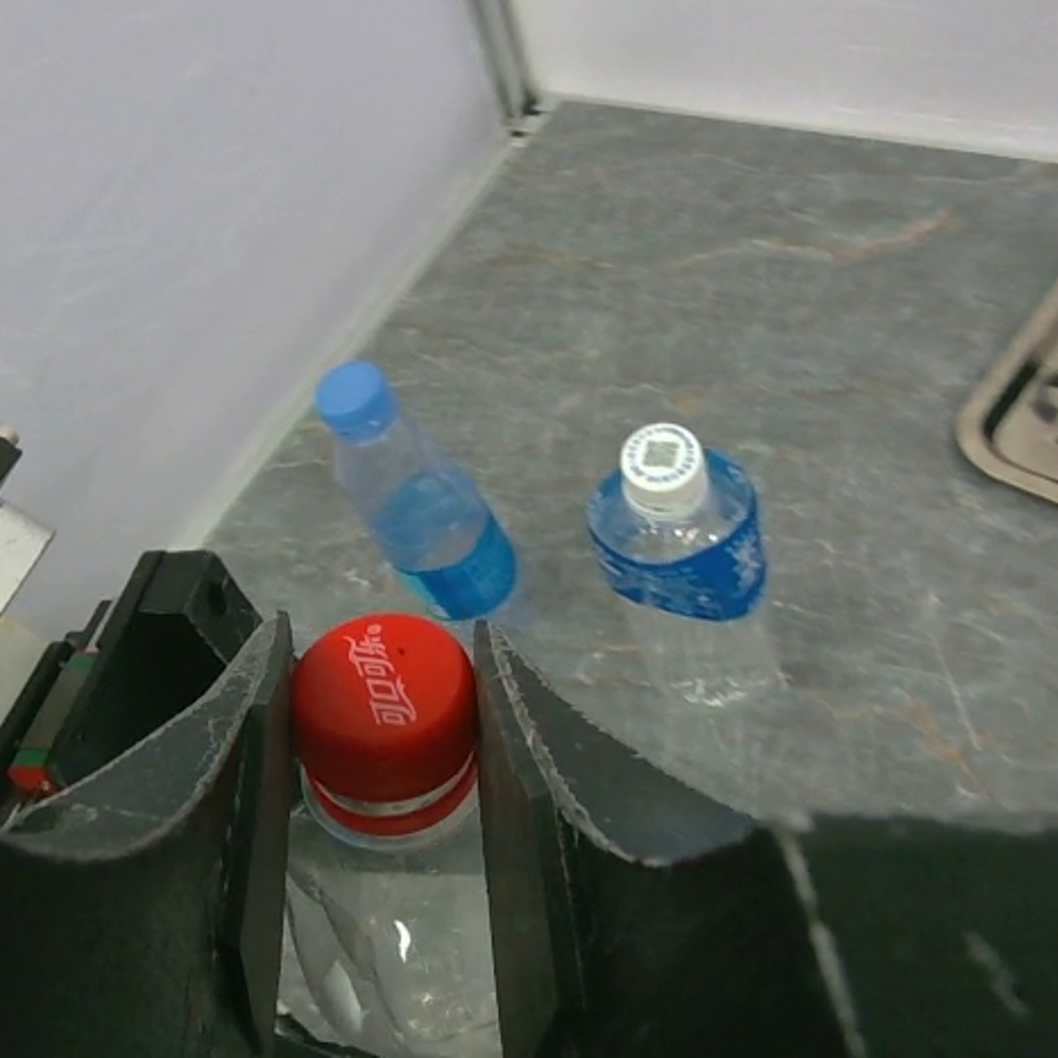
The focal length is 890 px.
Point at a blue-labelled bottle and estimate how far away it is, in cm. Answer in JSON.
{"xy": [676, 544], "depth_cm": 34.5}
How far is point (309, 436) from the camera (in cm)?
69.0
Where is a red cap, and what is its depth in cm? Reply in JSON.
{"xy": [386, 698], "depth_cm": 11.8}
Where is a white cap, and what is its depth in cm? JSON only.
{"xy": [664, 458], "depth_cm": 32.8}
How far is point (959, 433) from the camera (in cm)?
49.9
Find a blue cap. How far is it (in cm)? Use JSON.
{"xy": [352, 399], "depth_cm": 38.1}
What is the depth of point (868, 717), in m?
0.45
